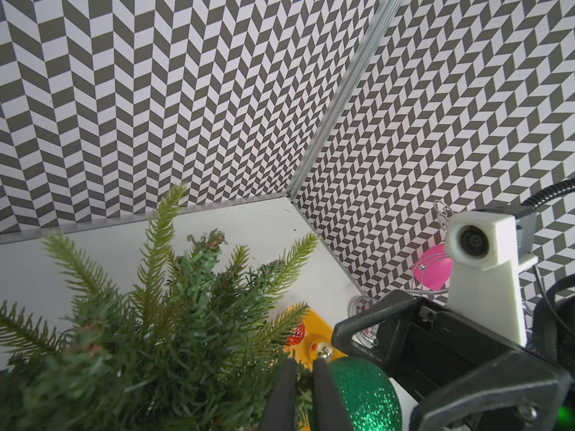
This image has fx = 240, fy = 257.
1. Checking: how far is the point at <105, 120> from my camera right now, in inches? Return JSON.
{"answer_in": 15.4}
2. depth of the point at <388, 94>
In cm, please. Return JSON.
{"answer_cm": 63.1}
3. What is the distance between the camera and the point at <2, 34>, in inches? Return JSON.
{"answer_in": 11.1}
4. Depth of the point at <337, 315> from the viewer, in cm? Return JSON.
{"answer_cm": 62.8}
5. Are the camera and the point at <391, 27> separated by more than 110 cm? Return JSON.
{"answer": false}
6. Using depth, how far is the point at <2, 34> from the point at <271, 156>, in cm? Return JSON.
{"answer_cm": 49.6}
